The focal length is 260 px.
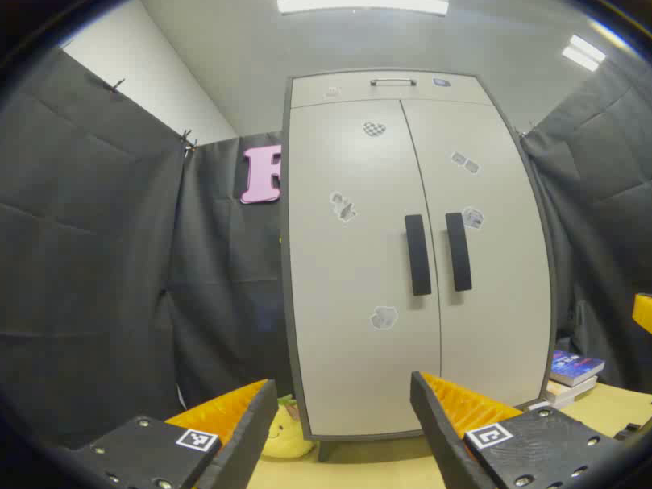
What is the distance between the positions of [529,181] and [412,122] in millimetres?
309

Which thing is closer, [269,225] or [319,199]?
[319,199]

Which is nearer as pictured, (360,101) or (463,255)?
(463,255)

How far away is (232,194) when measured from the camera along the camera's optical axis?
1087 millimetres

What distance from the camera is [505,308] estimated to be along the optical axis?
15.52 inches

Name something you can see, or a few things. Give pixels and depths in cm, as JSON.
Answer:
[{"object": "shallow top drawer", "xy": [389, 87], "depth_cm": 53.8}, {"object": "yellow plush toy", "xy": [289, 433], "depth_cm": 47.1}]

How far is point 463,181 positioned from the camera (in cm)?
45.5

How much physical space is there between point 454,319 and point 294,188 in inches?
16.41

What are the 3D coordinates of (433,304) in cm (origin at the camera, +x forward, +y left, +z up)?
(42.3, -19.2, -12.1)

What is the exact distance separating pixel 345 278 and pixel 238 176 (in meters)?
0.90

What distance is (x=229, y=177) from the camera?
1.11m

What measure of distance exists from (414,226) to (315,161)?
0.25m

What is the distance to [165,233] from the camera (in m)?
0.98

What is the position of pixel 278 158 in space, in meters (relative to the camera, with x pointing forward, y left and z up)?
(1.115, 0.222, 0.451)

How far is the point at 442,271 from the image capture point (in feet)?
1.41

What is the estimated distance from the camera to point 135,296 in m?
0.75

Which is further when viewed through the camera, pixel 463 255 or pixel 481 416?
pixel 463 255

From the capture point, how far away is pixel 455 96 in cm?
50.7
